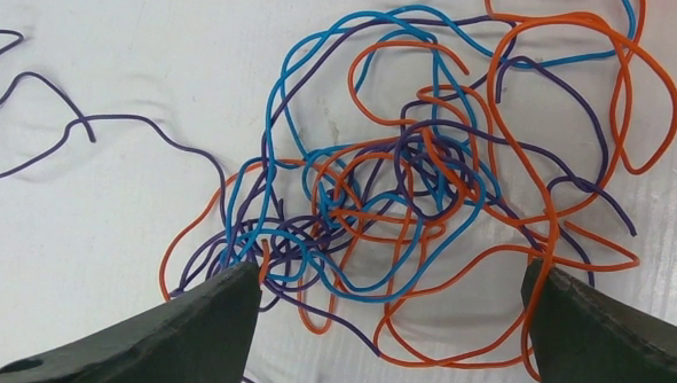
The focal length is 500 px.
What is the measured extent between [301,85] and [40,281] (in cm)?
18.5

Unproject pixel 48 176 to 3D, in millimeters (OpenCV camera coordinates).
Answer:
(-153, -8, 282)

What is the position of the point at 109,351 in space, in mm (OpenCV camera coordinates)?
(-37, 26, 84)

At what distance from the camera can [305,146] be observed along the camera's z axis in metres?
0.218

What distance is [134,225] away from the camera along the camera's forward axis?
25.6 centimetres

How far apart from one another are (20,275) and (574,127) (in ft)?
0.957

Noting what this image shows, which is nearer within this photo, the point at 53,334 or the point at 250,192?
the point at 250,192

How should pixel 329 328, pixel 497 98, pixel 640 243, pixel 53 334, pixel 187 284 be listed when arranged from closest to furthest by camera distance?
pixel 640 243 < pixel 497 98 < pixel 329 328 < pixel 187 284 < pixel 53 334

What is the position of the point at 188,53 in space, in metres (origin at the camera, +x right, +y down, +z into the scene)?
(-0.070, -0.065, 0.246)

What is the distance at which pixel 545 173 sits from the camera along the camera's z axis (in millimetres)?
175

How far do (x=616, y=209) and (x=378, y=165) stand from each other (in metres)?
0.090

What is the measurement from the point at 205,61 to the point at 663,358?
22.2cm

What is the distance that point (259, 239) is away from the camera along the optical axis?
22.0cm

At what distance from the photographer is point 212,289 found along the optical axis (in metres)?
0.120

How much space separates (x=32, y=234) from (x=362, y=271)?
192 mm

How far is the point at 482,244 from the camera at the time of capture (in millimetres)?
184

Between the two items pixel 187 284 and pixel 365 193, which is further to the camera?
pixel 187 284

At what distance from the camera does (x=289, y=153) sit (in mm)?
221

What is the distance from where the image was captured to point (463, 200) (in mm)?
182

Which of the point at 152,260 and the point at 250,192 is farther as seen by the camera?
the point at 152,260

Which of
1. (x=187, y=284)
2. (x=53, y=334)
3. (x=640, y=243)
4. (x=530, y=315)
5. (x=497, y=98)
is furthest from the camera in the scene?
(x=53, y=334)

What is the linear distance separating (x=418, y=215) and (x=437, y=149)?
0.090ft

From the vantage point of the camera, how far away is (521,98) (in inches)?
7.09
